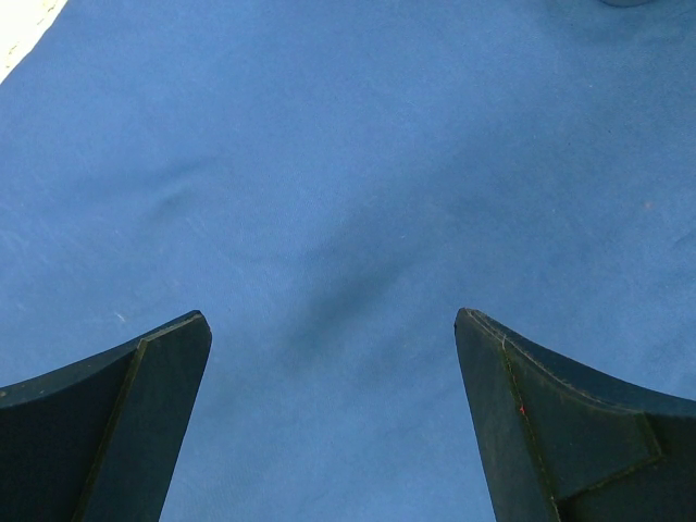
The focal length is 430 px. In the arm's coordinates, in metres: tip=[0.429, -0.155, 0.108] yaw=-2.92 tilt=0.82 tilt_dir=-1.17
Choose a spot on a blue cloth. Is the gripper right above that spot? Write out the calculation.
Blue cloth: pixel (322, 174)
Spot straight below the gripper: (365, 289)
Offset right in the picture ≈ -0.023 m
Offset up in the picture ≈ 0.062 m
Picture right, in the arm's axes = (cos(yaw), sin(yaw)) = (cos(-2.92), sin(-2.92)) = (-0.976, -0.220)
Picture up, in the arm's axes = (-sin(yaw), cos(yaw)) = (0.220, -0.976)
Move = offset right · picture right + offset up · picture up = -0.023 · (-0.976, -0.220) + 0.062 · (0.220, -0.976) = (0.036, -0.055) m
Target = tip + move = (0.429, -0.155) + (0.036, -0.055) = (0.465, -0.210) m
Distance to move = √(0.036² + (-0.055)²) = 0.066 m
Lined up (within 0.02 m)? 0.066 ≥ 0.02, so no
